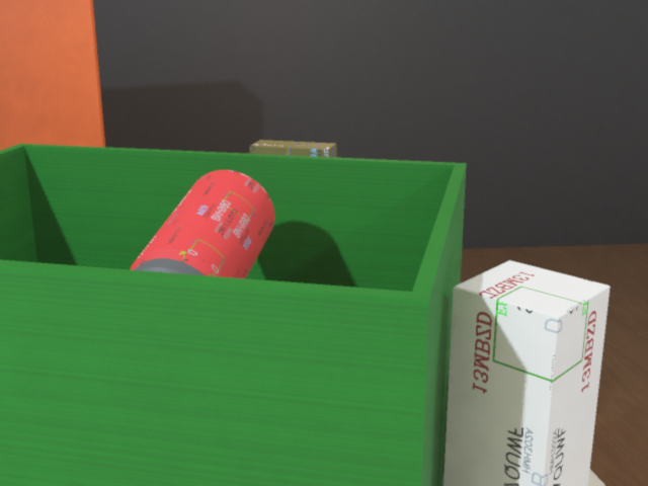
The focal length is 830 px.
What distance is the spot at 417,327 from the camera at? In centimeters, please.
40 cm
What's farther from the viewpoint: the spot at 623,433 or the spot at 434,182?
The spot at 623,433
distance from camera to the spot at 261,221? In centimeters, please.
61 cm
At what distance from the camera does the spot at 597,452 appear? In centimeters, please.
207 cm
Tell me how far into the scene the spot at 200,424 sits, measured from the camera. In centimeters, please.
45 cm
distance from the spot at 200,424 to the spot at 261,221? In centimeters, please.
20 cm
